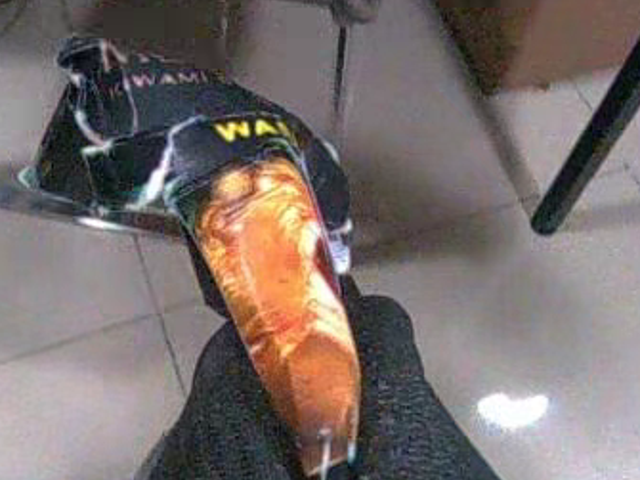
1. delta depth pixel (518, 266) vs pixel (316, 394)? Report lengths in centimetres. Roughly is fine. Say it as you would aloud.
Seventy-nine centimetres.
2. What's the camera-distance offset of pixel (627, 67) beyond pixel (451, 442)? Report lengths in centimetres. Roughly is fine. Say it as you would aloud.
Sixty-one centimetres.
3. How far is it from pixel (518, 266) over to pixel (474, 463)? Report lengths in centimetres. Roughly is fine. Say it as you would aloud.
Eighty-one centimetres.
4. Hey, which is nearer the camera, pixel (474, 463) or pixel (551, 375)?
Pixel (474, 463).
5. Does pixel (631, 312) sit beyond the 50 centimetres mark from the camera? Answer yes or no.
Yes.
